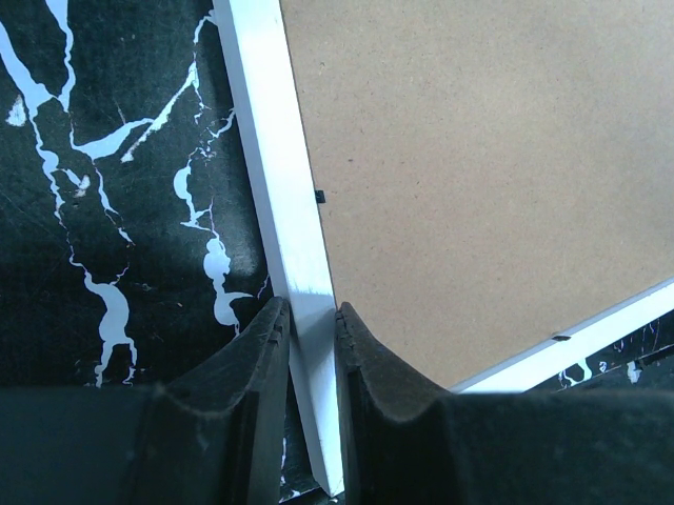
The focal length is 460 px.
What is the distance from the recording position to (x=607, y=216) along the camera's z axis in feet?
0.741

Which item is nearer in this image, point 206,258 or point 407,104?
point 206,258

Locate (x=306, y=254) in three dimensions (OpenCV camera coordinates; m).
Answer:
(-0.010, 0.001, 0.146)

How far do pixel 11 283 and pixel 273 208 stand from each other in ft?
0.243

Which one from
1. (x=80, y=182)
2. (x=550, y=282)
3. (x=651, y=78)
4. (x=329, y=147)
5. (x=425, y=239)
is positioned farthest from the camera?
(x=651, y=78)

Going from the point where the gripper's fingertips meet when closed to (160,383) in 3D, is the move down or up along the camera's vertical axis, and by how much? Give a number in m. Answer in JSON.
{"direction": "down", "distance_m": 0.021}

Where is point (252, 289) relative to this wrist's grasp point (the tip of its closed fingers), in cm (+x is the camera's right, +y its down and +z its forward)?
(-2.0, -0.7, 0.1)

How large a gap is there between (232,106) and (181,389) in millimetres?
95

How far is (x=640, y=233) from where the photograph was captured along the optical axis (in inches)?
9.48

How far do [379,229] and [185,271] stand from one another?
0.068 m

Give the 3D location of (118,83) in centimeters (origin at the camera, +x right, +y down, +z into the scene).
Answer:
(-6.2, -4.8, 12.5)

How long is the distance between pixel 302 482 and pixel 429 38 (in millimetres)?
169

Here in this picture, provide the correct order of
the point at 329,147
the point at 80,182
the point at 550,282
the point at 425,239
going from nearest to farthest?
the point at 80,182 < the point at 329,147 < the point at 425,239 < the point at 550,282

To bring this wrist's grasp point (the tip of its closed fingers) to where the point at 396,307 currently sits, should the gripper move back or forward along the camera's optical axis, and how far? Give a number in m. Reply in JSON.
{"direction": "forward", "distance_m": 0.021}

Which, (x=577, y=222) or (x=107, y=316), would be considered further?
(x=577, y=222)

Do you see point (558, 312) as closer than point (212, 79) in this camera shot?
No

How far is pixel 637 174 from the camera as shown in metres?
0.235

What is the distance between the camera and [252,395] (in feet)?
0.236

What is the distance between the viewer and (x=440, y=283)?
179mm

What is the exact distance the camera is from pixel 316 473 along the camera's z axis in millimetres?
163

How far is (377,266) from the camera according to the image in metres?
0.164

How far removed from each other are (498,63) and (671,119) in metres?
0.129

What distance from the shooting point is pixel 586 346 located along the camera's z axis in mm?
219

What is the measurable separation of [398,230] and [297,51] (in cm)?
7.0

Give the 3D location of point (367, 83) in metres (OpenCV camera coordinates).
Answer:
(0.010, -0.057, 0.155)

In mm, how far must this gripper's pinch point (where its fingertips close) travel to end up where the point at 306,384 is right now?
25

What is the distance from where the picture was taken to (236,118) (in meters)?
0.141
